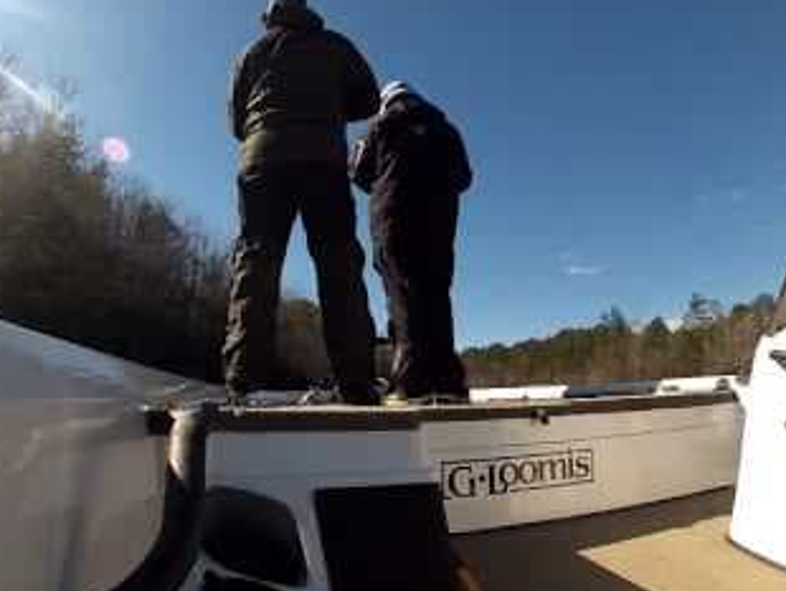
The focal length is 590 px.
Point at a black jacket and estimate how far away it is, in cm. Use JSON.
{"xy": [297, 92], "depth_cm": 256.8}
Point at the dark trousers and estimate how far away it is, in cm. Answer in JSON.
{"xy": [267, 270], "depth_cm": 245.6}
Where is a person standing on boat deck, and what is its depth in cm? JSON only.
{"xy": [305, 183], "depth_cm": 250.8}
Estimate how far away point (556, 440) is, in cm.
268.7
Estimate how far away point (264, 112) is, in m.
2.552
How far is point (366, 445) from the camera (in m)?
1.859
